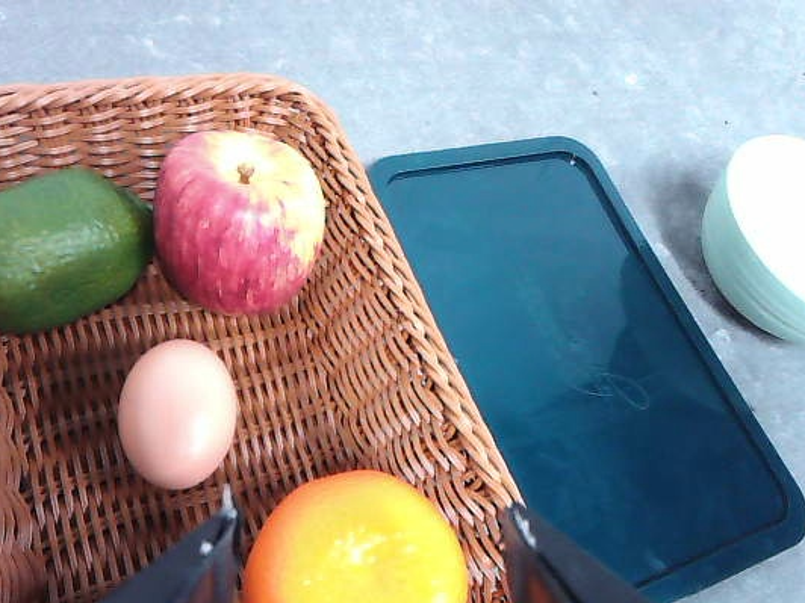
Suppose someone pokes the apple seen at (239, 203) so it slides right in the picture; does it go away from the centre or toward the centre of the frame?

toward the centre

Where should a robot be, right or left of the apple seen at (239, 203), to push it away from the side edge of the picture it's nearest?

left

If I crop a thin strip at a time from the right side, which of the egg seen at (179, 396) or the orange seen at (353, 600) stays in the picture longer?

the egg

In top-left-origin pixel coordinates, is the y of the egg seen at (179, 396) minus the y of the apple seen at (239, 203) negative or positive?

positive

